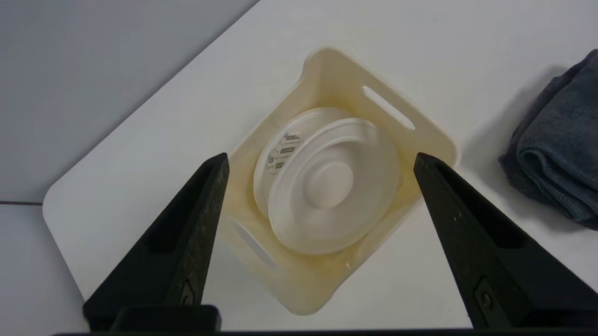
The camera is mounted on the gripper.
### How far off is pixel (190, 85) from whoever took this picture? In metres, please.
0.334m.

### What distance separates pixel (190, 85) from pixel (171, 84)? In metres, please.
0.024m.

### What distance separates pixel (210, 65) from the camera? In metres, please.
0.333m.

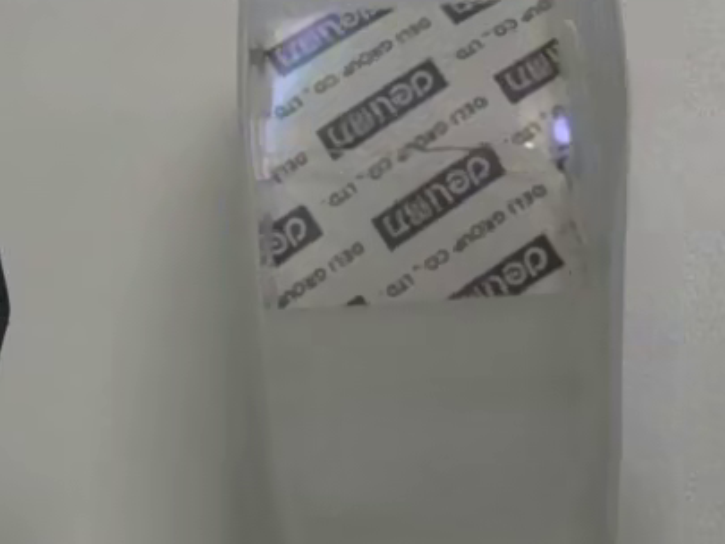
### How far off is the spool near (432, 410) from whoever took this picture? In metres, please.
0.127m.

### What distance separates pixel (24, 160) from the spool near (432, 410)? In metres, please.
0.134m.

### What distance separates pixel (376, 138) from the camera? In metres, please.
0.119m.

